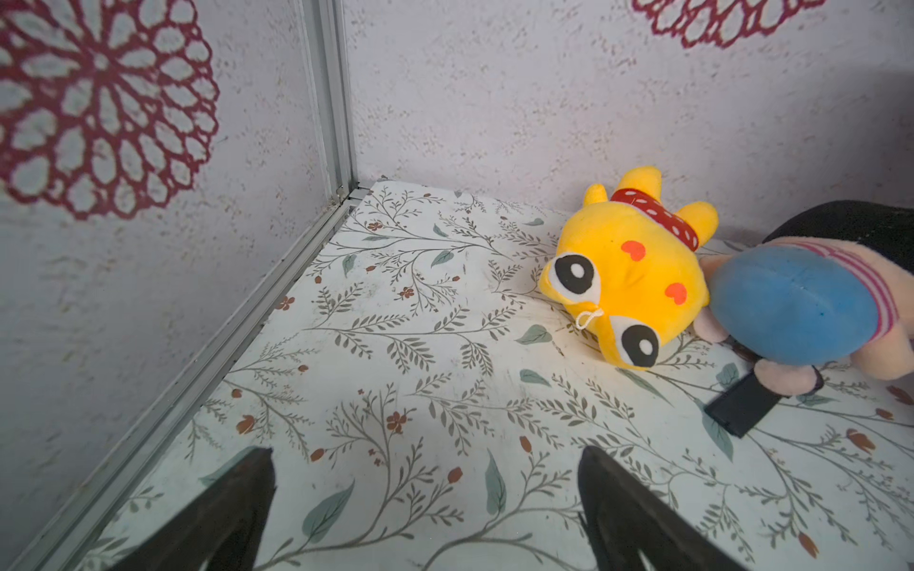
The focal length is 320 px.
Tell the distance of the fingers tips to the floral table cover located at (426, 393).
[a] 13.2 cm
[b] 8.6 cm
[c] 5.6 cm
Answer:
a
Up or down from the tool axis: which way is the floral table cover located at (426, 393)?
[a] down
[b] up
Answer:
a
